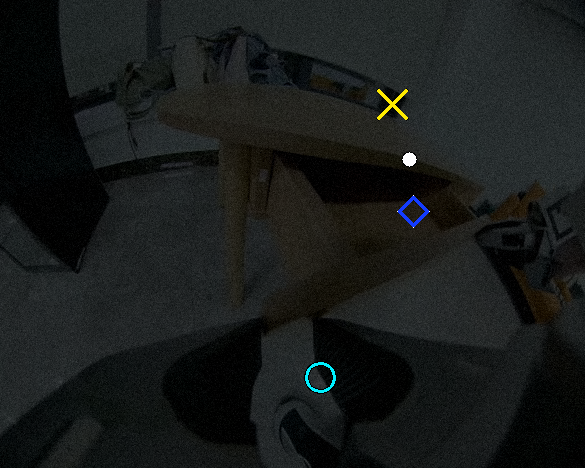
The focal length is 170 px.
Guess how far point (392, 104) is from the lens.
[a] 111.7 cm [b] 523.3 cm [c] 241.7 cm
[a]
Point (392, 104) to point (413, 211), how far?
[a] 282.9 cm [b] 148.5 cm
[b]
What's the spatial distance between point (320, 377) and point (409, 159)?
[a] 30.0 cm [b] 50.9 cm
[b]
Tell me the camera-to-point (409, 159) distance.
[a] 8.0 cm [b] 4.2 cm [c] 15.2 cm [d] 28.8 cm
[c]
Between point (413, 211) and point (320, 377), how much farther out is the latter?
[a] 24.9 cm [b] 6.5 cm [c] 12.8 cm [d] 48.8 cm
[b]
